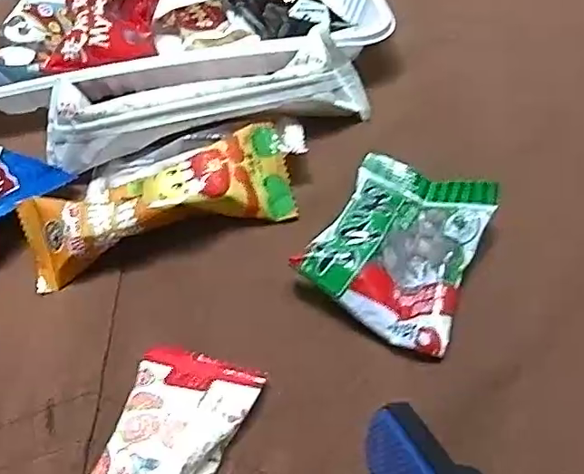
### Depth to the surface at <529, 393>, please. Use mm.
175 mm.

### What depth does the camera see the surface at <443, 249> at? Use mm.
208 mm.

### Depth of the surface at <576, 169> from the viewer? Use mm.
245 mm.

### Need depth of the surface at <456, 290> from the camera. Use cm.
19.7 cm.

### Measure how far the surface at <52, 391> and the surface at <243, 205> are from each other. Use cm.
10.8 cm.

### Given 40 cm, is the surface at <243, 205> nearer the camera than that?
Yes.

